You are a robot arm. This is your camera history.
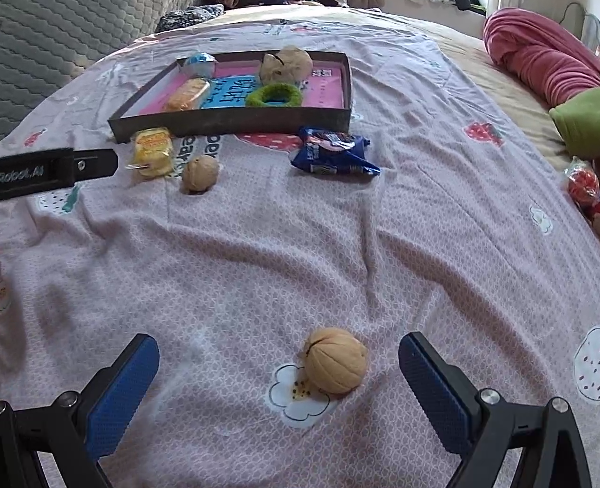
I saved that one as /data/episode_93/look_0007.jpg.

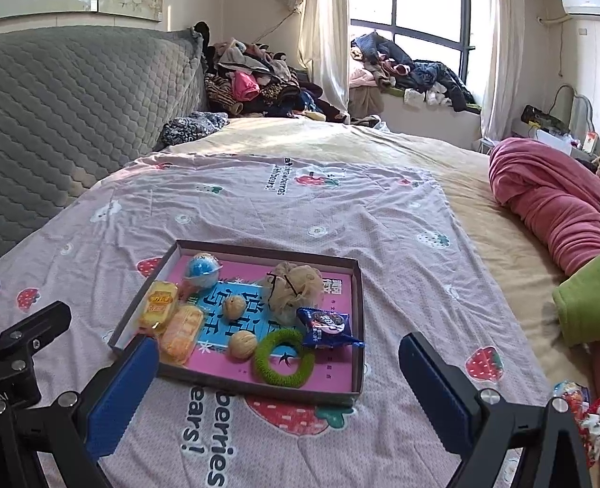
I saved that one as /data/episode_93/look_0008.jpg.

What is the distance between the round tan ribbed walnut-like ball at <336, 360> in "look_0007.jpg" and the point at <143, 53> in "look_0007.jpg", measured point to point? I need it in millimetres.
863 millimeters
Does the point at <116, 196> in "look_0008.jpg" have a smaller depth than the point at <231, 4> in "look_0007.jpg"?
yes
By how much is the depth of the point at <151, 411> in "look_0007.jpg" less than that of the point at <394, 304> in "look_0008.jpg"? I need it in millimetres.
289 millimeters
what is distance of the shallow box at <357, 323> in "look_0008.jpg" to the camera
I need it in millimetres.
367 millimeters
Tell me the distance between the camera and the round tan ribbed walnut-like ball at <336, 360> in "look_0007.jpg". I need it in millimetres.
123 millimeters
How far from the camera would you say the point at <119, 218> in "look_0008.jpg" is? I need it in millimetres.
560 millimeters
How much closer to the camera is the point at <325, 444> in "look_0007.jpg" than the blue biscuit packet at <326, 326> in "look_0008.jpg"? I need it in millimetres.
209 millimeters
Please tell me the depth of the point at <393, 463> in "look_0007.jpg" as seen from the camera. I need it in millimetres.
107 millimeters
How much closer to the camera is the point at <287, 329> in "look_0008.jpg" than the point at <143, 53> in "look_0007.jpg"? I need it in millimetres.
241 millimeters
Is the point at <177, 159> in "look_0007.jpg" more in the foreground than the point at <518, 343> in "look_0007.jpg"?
no
